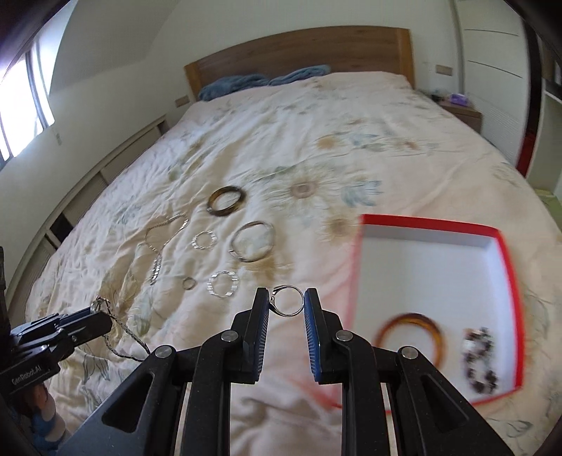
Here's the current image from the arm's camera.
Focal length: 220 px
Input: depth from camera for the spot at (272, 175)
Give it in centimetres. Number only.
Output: 41.3
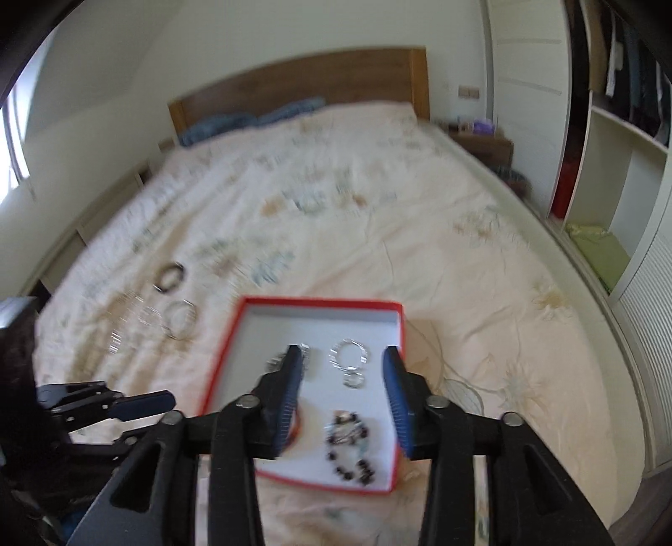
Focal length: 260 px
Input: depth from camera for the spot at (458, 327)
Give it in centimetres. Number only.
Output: 28.6
